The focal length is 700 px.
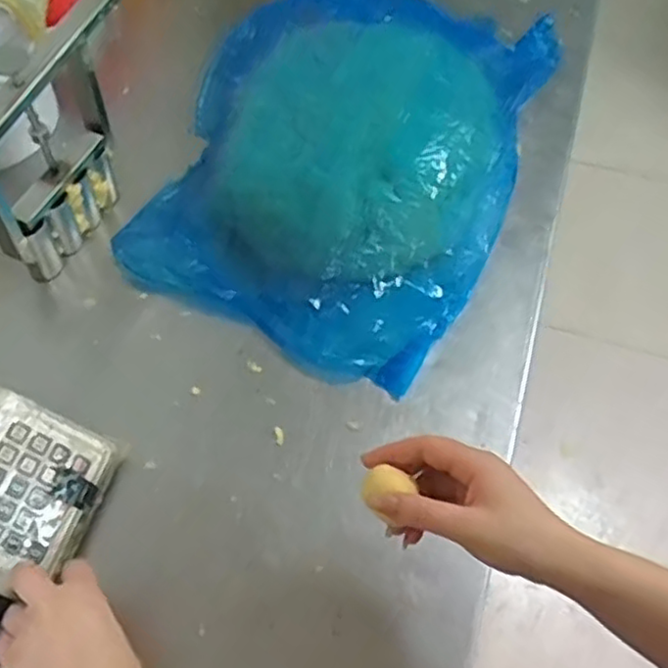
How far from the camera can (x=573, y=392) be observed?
5.248ft

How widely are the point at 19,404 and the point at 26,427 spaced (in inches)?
0.81

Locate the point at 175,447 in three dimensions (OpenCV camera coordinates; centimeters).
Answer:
(-14.8, 10.6, 64.3)

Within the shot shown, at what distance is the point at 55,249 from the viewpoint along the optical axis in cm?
73.5

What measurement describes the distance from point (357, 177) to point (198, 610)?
42.9 centimetres

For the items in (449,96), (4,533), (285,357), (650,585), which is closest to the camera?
(650,585)

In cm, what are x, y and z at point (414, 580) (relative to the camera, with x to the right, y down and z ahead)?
(6.8, 20.7, 58.1)

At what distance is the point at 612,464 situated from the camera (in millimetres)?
1551

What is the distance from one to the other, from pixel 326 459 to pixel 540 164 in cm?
47.3

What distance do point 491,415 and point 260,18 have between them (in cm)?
58.1

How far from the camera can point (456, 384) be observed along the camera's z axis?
688 mm

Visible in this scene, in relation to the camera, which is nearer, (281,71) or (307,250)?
(307,250)

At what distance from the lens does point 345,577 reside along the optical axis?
57.8 centimetres

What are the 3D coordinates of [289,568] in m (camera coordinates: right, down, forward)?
(-0.038, 0.200, 0.584)

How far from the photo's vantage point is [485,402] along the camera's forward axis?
26.57 inches

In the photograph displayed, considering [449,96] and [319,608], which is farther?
[449,96]

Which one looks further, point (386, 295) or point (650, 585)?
point (386, 295)

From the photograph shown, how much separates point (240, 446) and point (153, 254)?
0.769ft

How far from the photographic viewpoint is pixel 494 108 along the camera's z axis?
82.7cm

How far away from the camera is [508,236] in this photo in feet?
2.589

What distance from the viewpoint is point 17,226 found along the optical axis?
65.7 cm

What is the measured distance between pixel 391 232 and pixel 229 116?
24.0 cm

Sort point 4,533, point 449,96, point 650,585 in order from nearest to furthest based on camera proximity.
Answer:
point 650,585
point 4,533
point 449,96
